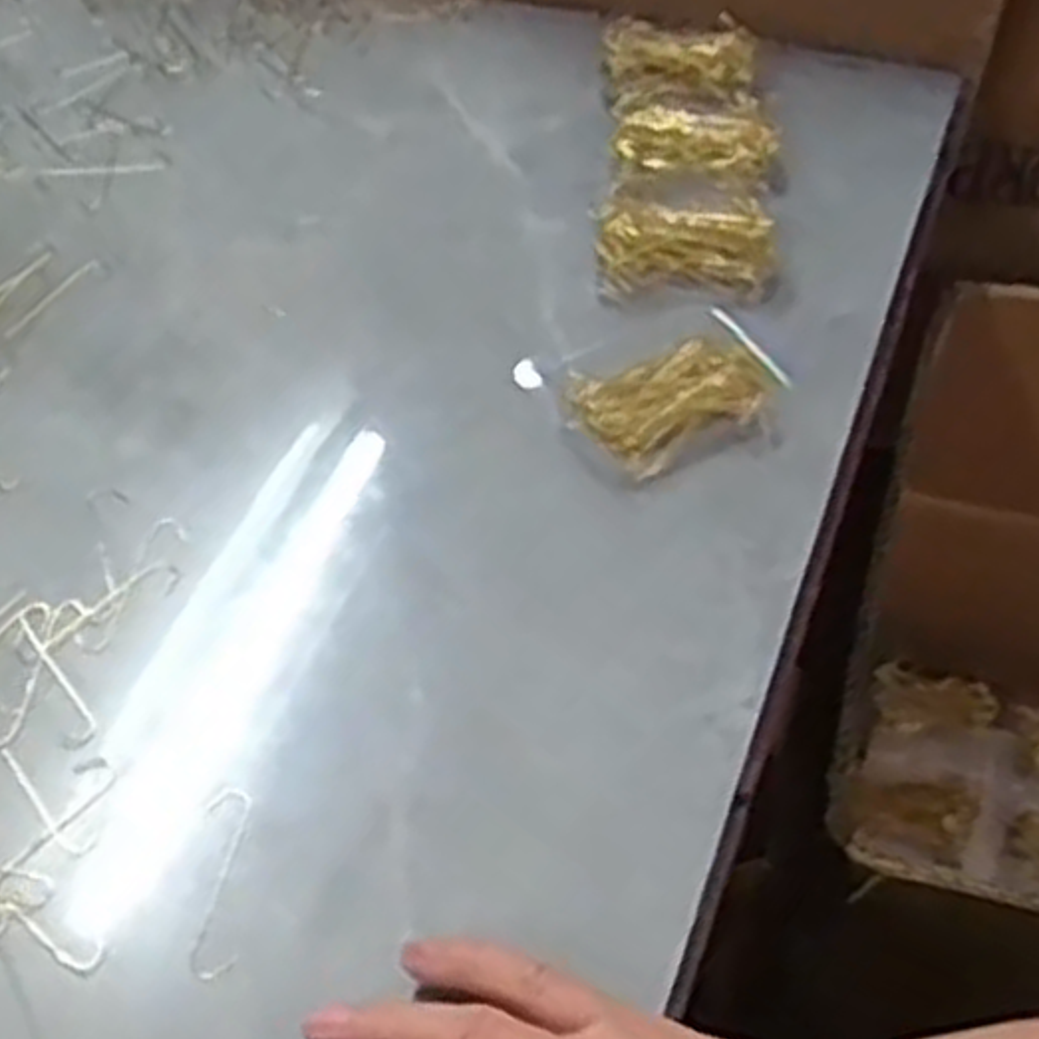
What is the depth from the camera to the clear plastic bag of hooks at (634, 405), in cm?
55.8
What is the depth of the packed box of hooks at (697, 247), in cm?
60.8
